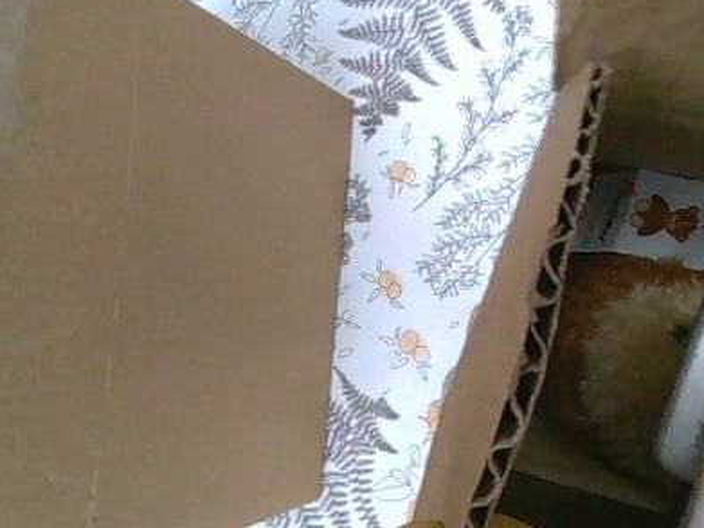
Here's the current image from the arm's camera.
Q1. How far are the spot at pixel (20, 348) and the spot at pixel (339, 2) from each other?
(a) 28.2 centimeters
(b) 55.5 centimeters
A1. a

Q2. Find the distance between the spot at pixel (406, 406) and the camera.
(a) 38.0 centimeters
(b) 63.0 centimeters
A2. a

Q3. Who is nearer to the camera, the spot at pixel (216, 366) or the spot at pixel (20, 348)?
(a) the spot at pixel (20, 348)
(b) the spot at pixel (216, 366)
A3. a

